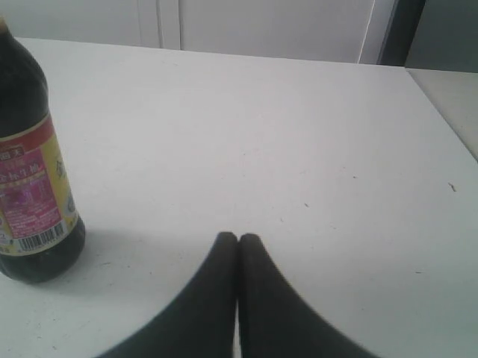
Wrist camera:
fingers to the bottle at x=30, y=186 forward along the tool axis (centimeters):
11.2
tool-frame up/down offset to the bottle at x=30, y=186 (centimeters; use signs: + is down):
2.2
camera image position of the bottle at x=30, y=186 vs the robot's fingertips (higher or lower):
higher
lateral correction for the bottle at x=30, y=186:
left
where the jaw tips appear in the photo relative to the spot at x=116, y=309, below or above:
above
